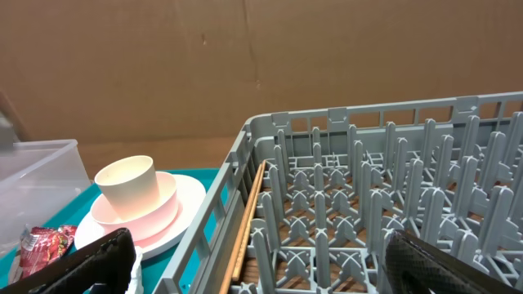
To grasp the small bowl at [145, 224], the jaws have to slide left.
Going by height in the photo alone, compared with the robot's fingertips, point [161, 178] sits higher.
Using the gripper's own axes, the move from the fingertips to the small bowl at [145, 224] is 14.7 cm left, 16.2 cm down and 19.3 cm forward.
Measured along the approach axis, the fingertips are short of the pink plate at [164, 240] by 18.3 cm.
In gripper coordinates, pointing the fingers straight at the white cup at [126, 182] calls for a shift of 16.9 cm left and 10.8 cm down.
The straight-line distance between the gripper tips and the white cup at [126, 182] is 29.0 cm.
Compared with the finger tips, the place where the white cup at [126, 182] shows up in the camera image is higher.
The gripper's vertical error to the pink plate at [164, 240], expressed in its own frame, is 17.7 cm down.
